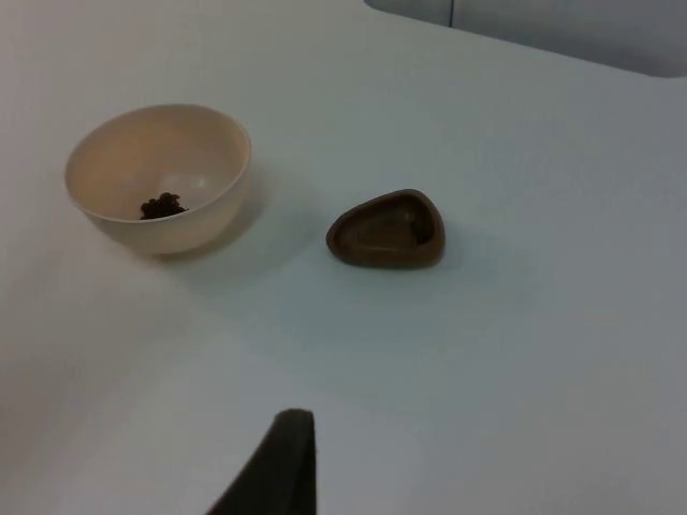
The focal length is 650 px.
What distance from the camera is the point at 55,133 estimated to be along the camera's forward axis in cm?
65.7

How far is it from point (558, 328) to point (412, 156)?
22.4 centimetres

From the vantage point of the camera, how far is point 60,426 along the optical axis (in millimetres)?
440

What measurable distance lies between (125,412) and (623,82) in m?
0.580

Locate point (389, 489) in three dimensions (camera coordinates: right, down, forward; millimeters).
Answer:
(29, 131, 402)

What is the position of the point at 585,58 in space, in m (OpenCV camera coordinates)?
(0.274, -0.246, 0.744)

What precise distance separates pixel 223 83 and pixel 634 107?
1.389 feet

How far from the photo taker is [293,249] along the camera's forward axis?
0.541 metres

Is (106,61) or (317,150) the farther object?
(106,61)

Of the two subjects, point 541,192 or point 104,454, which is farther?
point 541,192

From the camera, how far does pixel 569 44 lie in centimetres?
74.3

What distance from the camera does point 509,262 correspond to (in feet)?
1.717

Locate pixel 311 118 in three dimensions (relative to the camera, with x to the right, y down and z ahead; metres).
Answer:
(-0.031, -0.159, 0.661)

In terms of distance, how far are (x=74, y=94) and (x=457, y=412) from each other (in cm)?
53.0

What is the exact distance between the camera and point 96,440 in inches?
17.00

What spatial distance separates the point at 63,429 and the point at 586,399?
34.8 centimetres

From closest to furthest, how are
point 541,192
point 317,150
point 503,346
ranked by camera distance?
1. point 503,346
2. point 541,192
3. point 317,150

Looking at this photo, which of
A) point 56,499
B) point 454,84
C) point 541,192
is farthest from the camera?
point 454,84

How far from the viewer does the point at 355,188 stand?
0.589 m

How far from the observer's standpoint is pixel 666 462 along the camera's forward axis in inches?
16.07

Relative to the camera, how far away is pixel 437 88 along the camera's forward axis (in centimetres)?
68.9

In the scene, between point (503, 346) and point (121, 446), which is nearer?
point (121, 446)

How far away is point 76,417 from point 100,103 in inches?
14.81
